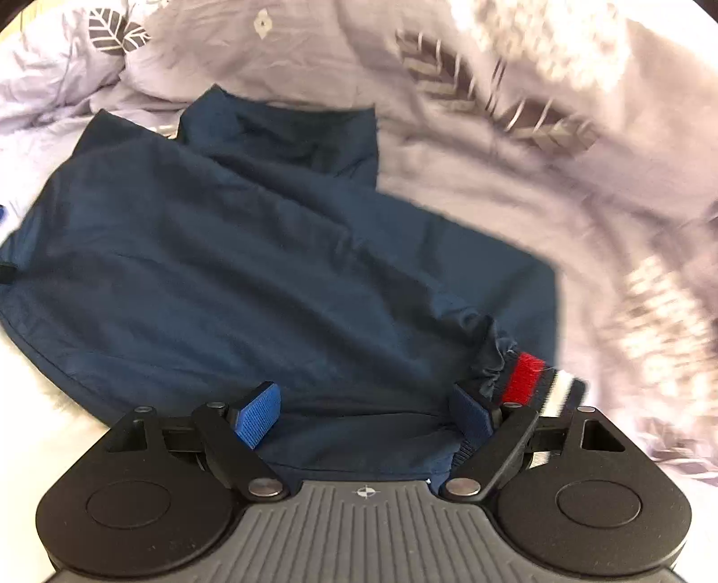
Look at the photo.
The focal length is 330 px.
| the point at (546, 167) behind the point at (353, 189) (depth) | 43 mm |
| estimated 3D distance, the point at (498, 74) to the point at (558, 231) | 146 mm |
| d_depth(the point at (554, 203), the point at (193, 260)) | 91 mm |
